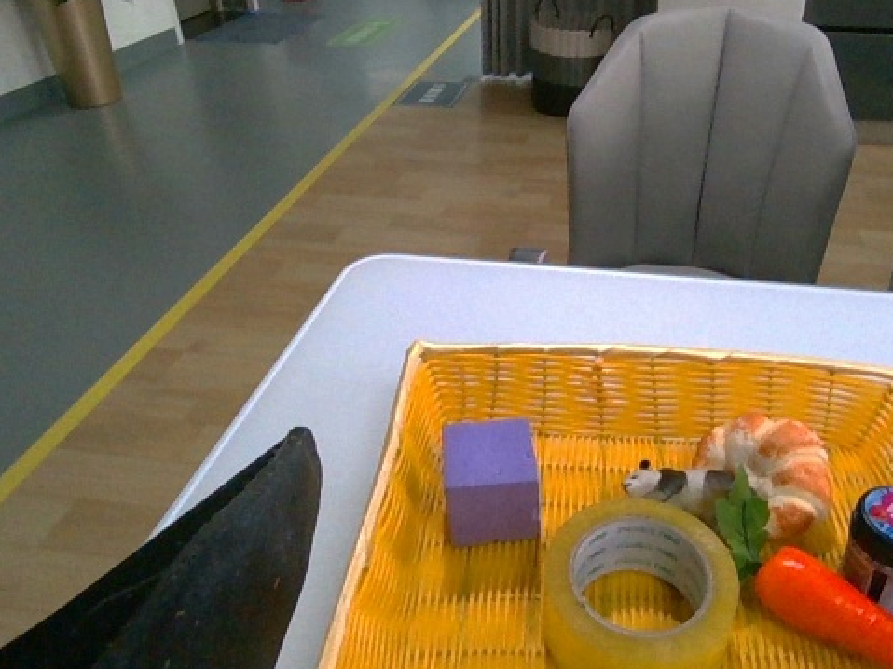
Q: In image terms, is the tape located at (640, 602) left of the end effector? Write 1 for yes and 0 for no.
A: 0
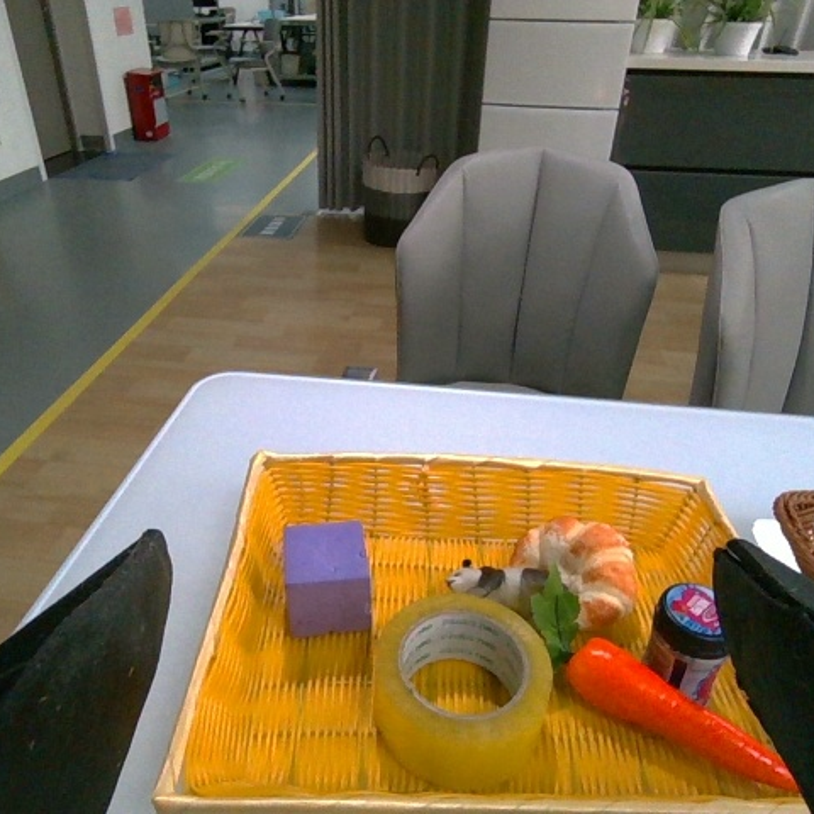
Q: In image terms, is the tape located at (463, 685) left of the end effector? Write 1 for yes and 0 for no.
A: 0
